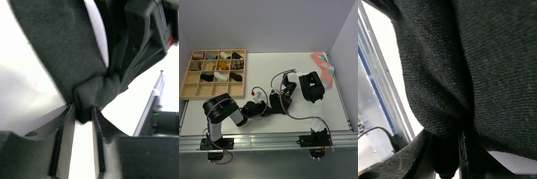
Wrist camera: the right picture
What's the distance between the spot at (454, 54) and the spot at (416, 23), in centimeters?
about 2.0 centimeters

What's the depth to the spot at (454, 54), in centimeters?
about 10.6 centimeters

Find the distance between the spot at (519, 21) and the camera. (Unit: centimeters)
about 7.8 centimeters

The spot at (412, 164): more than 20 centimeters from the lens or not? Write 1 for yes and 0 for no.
0

